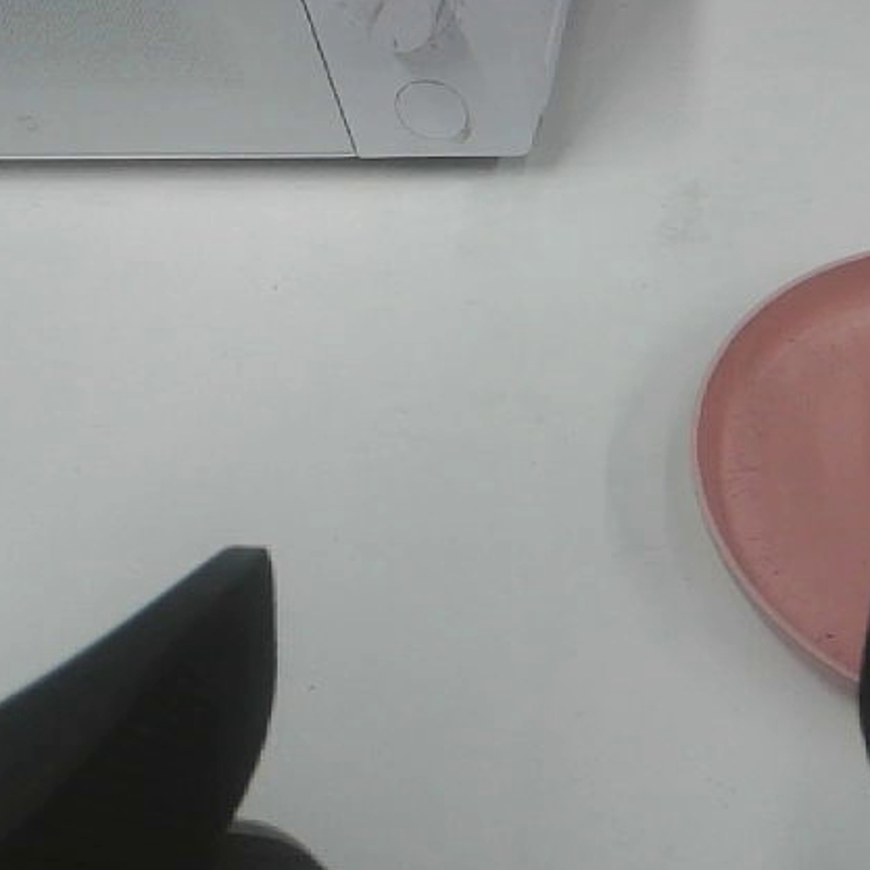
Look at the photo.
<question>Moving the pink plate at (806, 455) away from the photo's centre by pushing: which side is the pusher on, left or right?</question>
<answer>left</answer>
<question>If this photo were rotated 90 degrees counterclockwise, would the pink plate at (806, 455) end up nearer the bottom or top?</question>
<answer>top</answer>
